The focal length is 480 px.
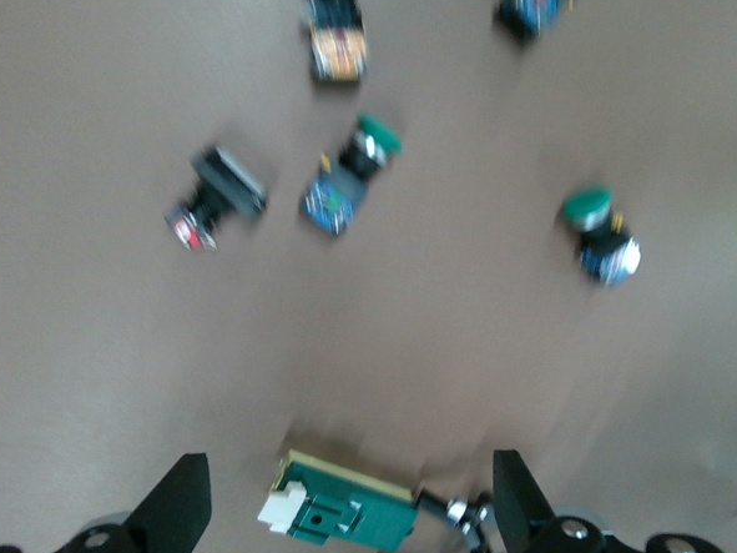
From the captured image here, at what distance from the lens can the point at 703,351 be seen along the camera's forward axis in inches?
18.42

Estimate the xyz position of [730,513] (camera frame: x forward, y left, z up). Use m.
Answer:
(0.532, -0.415, -0.272)

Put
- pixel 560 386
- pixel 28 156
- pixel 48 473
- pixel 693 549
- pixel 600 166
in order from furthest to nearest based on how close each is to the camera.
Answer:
pixel 560 386 → pixel 600 166 → pixel 48 473 → pixel 28 156 → pixel 693 549

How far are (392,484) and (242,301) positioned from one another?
0.210 m

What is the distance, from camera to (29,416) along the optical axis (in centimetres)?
34.1

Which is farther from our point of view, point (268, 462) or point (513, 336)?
point (513, 336)

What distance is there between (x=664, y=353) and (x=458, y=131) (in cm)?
30.3

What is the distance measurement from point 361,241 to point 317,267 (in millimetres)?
38

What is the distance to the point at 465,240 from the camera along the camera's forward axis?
383mm

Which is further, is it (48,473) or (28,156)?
(48,473)

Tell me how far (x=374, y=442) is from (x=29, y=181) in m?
0.313

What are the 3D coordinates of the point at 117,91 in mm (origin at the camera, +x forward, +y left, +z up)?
(308, 158, 116)

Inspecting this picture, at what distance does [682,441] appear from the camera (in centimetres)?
48.9

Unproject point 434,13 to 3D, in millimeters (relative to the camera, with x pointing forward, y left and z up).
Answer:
(339, -47, 185)

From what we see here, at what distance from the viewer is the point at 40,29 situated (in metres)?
0.293

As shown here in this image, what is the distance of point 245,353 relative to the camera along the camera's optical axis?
14.34 inches

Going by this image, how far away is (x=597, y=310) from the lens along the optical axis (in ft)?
1.403

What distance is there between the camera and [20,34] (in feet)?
0.956

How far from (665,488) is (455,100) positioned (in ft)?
1.513

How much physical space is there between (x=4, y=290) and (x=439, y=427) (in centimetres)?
33.9

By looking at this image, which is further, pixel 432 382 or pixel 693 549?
pixel 432 382

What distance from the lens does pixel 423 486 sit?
0.428m

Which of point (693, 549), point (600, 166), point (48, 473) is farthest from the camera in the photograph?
point (600, 166)
